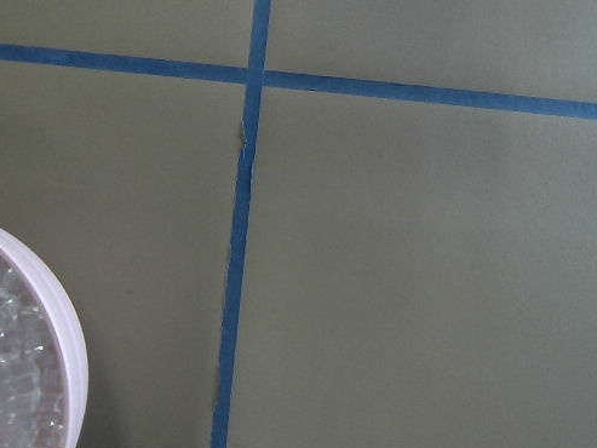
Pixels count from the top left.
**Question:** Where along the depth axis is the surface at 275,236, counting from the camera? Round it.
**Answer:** Around 14 inches.

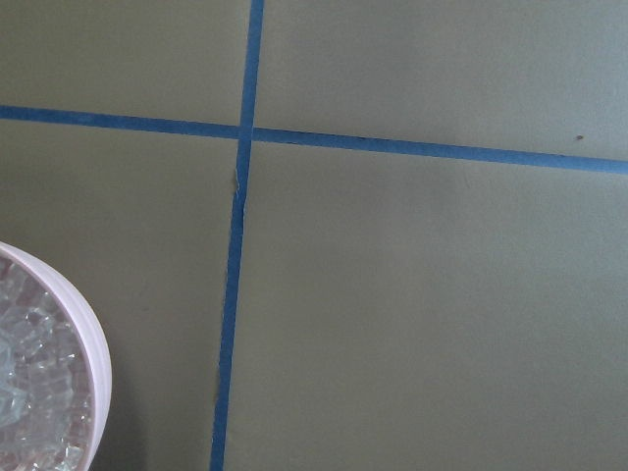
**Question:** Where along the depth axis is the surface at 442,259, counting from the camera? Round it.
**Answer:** Around 14 inches.

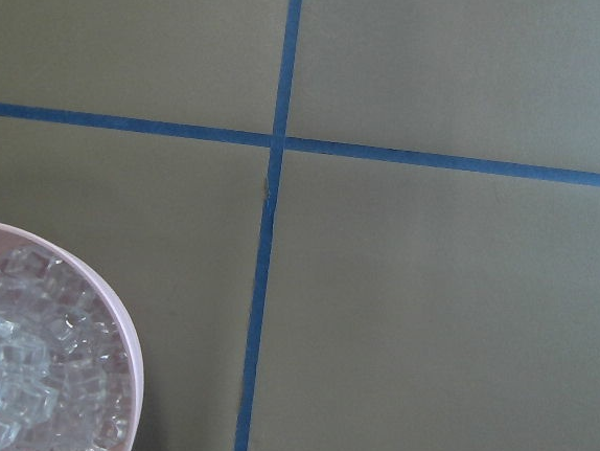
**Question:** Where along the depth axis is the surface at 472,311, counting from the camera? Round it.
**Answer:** Around 15 inches.

